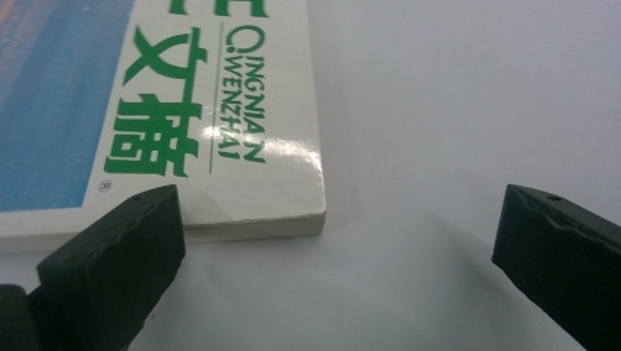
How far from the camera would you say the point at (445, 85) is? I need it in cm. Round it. 14
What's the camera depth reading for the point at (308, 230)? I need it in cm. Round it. 11
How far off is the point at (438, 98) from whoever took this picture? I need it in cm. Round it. 13
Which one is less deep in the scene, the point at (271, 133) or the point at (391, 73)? point at (271, 133)
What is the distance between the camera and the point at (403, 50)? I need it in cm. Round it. 15
